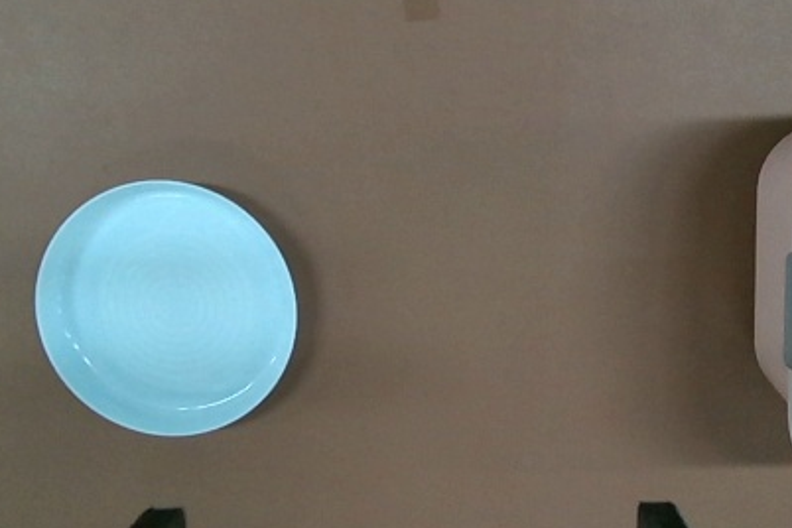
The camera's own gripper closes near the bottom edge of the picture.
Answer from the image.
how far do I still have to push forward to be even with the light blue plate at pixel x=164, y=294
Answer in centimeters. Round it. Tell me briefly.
39 cm.
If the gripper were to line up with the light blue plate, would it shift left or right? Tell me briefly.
Should be left.
